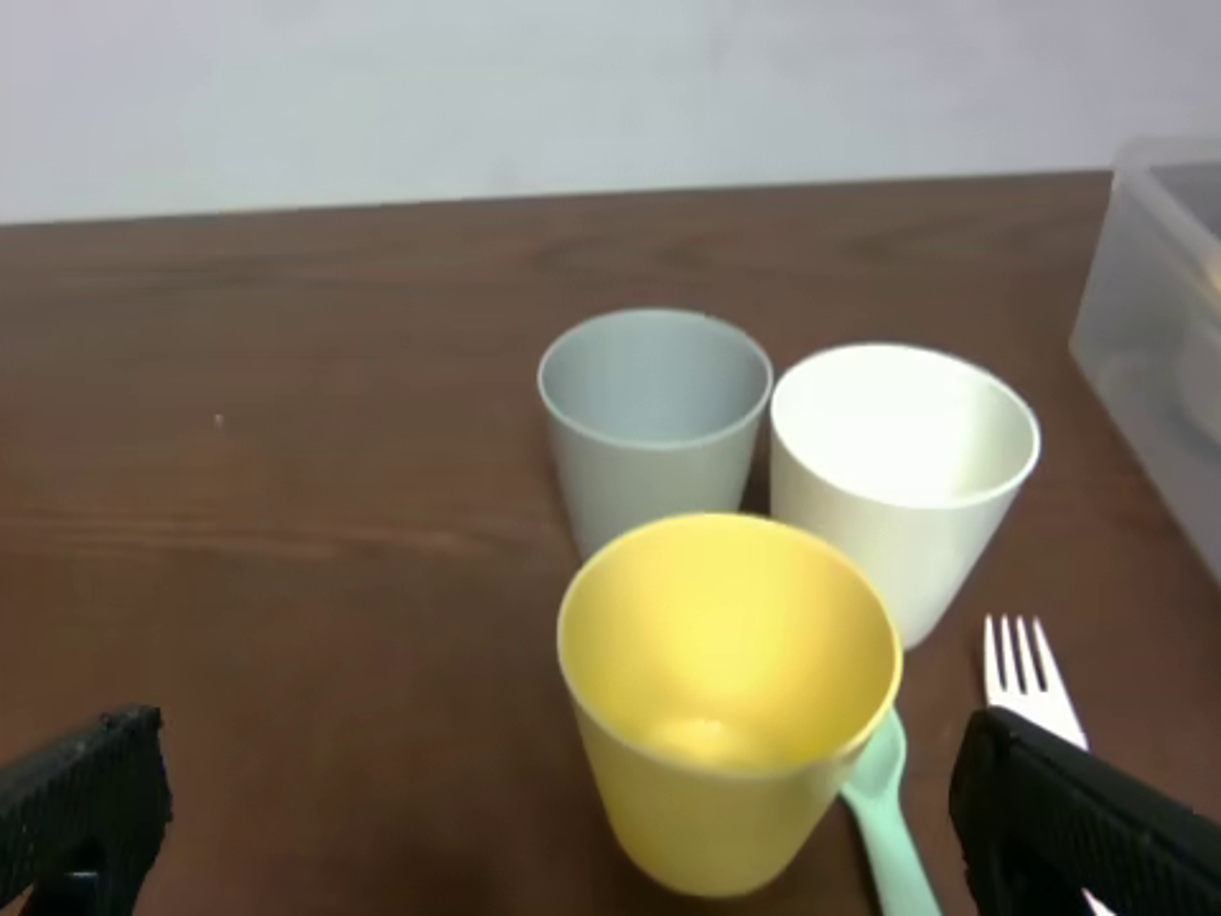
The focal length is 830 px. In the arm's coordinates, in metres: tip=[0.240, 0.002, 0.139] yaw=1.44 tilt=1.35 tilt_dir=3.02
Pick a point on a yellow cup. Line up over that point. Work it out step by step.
Yellow cup: at (728, 675)
Going straight down, the gripper lands: below the picture
Offset right in the picture ≈ 0.049 m
Offset up in the picture ≈ 0.098 m
Picture right, in the arm's axes = (cos(yaw), sin(yaw)) = (cos(1.44), sin(1.44)) = (0.130, 0.991)
Picture up, in the arm's axes = (-sin(yaw), cos(yaw)) = (-0.991, 0.130)
Move = offset right × picture right + offset up × picture up = 0.049 × (0.130, 0.991) + 0.098 × (-0.991, 0.130) = (-0.091, 0.061) m
Goal = tip + move = (0.240, 0.002) + (-0.091, 0.061) = (0.149, 0.063) m
Length of the move = √((-0.091)² + 0.061²) = 0.110 m
Lined up before moving (within 0.02 m)? 0.110 ≥ 0.02, so no
